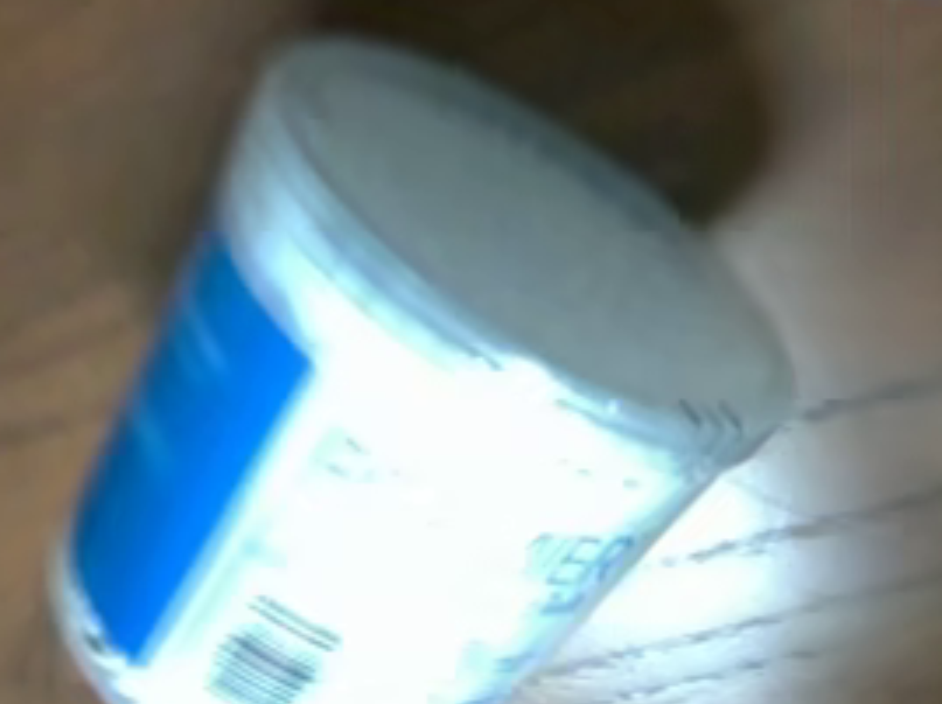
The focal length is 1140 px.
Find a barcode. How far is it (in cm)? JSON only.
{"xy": [271, 656], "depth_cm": 14.4}
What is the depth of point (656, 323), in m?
0.145
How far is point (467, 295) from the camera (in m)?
0.125
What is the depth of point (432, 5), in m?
0.178
